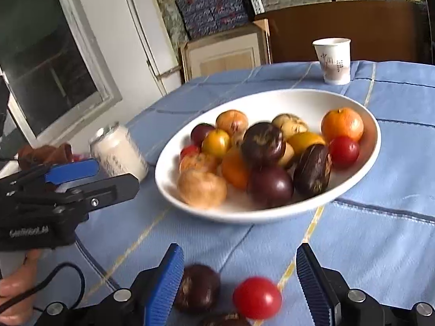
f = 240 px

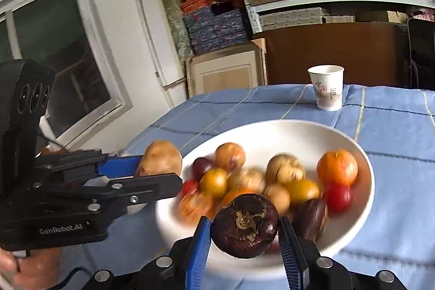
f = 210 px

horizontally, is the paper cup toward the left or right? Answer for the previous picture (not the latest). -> right
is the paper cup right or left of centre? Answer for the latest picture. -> right
